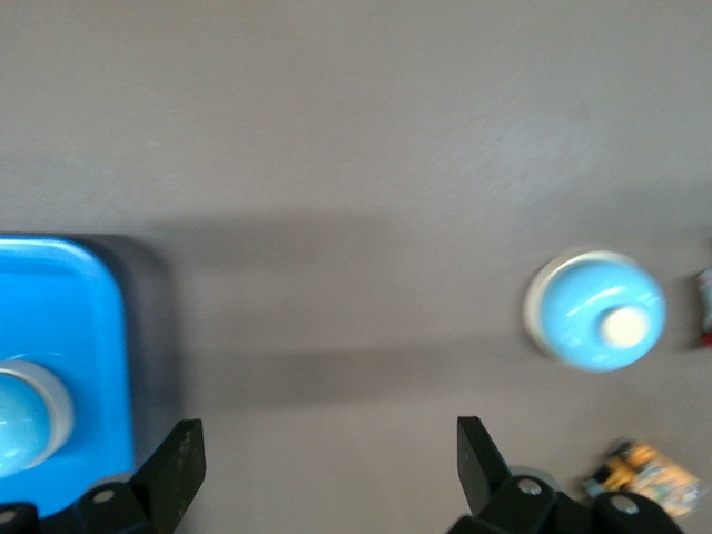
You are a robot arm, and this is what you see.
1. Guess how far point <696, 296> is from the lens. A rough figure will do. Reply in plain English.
It's roughly 24 cm from the lens.
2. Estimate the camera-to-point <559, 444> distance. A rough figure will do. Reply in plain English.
The camera is 26 cm from point <559, 444>.
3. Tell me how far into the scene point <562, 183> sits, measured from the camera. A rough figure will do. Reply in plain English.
It's about 23 cm away.
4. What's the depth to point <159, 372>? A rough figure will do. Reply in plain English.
26 cm.
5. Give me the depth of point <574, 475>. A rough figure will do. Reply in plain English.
Close to 26 cm.
